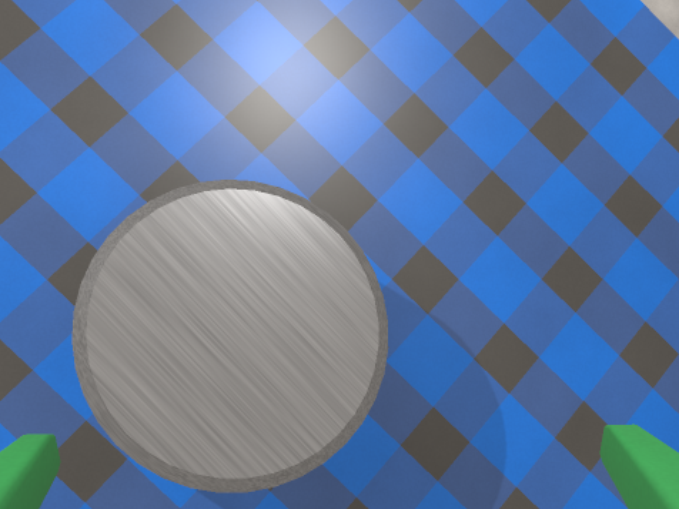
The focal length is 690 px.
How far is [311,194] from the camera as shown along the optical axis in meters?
0.230

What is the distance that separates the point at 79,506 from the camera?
7.60 inches

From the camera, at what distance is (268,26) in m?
0.239

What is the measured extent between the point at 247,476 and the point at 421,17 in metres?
0.171

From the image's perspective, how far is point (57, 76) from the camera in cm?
21.9

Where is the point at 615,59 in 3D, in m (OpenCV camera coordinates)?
(0.104, -0.073, 0.268)

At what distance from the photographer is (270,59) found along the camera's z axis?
23.7 cm

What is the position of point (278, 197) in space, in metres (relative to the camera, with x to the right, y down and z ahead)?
(-0.017, -0.016, 0.190)

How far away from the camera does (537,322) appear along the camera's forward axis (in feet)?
0.780

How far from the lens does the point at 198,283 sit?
18.0 cm

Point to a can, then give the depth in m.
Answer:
[230, 335], 0.179 m

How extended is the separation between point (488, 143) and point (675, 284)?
0.085 m

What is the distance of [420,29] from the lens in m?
0.252
